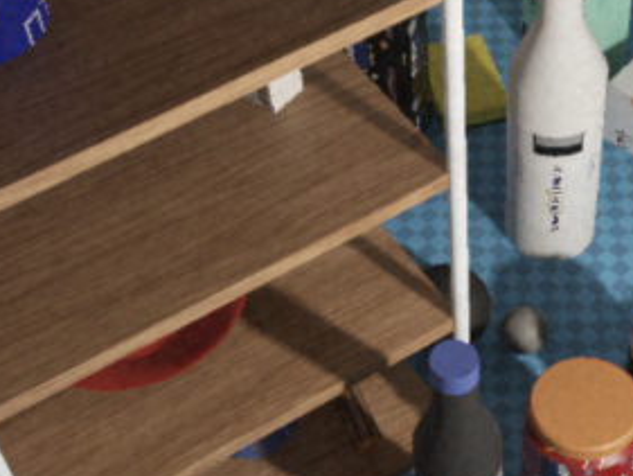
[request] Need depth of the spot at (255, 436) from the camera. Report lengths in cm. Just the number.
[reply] 93.6
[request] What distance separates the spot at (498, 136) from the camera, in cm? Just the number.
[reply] 130.1
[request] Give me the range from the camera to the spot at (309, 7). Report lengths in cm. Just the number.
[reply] 74.8
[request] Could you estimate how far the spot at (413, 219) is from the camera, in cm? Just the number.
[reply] 124.5
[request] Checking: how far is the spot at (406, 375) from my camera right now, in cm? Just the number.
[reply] 112.4
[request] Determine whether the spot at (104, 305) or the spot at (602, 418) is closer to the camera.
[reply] spot at (104, 305)
